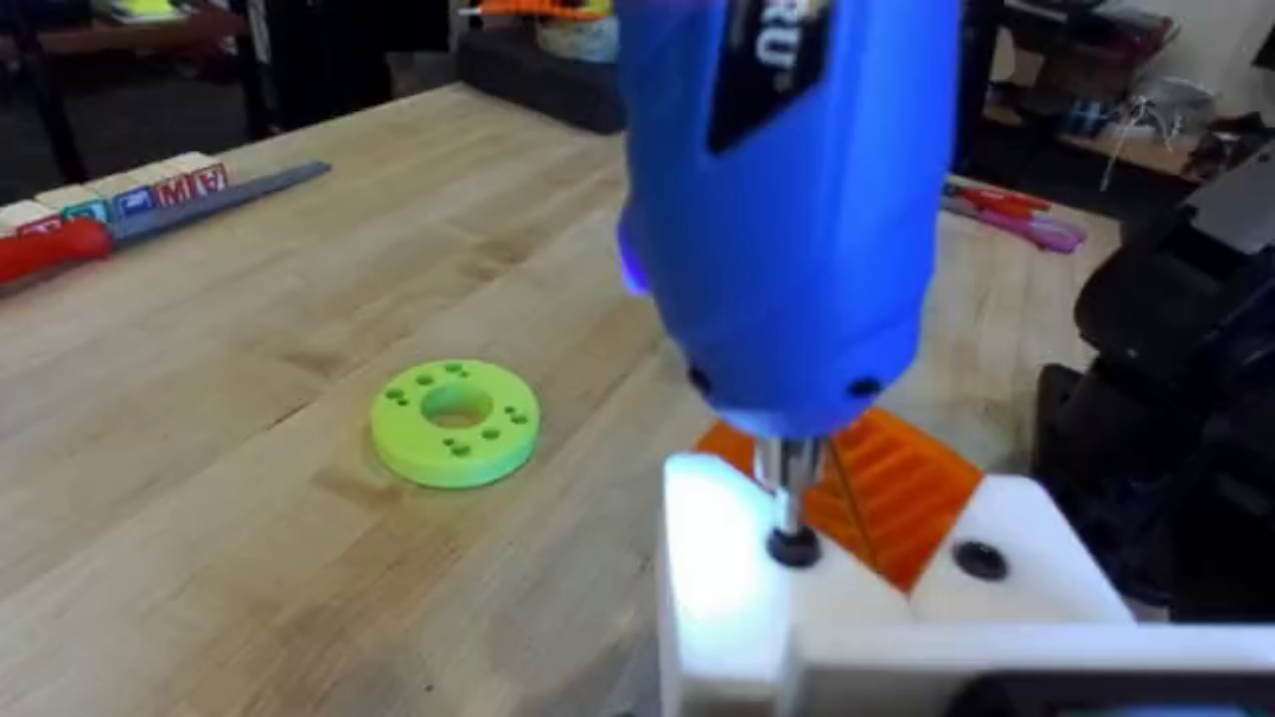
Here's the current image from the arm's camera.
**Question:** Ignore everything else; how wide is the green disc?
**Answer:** 8.5 cm

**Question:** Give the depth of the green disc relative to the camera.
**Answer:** 40.8 cm

